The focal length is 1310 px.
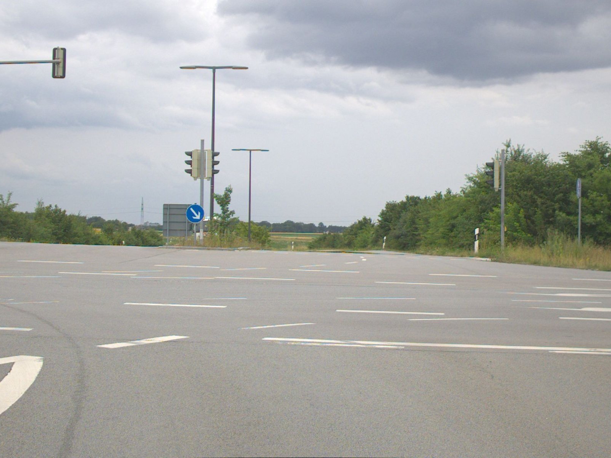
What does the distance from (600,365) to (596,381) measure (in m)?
1.25

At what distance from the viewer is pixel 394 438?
8.64m

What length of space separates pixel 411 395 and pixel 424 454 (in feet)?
8.22

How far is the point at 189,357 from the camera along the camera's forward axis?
12.6m

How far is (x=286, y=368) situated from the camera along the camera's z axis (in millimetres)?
11924

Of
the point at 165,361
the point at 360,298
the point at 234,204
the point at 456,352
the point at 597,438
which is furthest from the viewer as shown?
the point at 234,204

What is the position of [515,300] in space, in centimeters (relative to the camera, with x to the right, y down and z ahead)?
(336, 114, 2096)

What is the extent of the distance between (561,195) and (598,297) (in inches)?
1056

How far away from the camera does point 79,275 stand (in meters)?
23.7

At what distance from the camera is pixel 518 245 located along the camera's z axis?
39832 millimetres

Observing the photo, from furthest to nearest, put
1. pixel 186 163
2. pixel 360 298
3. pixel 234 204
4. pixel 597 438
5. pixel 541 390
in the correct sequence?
pixel 234 204 > pixel 186 163 > pixel 360 298 > pixel 541 390 > pixel 597 438

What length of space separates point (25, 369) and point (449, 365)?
405 cm

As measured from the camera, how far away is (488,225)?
5445 centimetres

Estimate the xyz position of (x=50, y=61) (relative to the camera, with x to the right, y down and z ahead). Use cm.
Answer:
(-855, -559, 4389)

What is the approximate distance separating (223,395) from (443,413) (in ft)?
5.77

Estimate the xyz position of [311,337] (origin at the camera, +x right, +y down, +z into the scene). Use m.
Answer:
(0.07, 1.20, 14.46)

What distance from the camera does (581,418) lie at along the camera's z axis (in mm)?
9495

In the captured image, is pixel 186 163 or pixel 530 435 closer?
pixel 530 435

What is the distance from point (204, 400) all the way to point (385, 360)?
316cm

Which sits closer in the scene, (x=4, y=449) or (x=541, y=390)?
(x=4, y=449)

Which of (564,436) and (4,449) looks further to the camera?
(564,436)

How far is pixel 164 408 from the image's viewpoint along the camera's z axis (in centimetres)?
957

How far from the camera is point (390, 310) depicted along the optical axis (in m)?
18.3
